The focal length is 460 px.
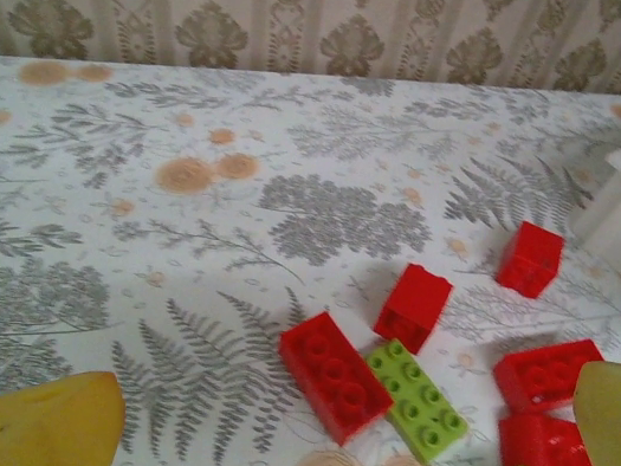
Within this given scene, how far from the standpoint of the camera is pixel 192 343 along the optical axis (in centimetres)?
27.0

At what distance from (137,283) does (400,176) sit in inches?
8.68

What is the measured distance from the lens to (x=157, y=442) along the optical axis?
0.234 m

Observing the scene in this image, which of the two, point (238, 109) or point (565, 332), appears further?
point (238, 109)

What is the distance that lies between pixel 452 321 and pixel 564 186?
0.664 ft

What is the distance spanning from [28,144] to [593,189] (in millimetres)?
478

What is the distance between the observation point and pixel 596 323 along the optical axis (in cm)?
31.1

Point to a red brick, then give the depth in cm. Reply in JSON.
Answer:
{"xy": [335, 379], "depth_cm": 24.6}

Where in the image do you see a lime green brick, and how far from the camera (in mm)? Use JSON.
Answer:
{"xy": [418, 402], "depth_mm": 251}

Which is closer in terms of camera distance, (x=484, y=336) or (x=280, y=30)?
(x=484, y=336)

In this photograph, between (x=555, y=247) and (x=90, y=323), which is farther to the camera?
(x=555, y=247)

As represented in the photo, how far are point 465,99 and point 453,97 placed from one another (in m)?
0.013

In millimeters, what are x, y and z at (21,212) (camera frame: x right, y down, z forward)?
(-192, -14, 316)

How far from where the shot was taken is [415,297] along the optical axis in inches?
10.66

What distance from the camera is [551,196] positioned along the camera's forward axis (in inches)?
15.56

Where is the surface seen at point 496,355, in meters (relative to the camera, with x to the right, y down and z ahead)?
(0.118, 0.078, 0.286)

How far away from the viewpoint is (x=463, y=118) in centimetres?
45.7

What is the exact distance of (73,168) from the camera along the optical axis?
1.140 feet

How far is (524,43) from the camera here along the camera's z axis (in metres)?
0.490
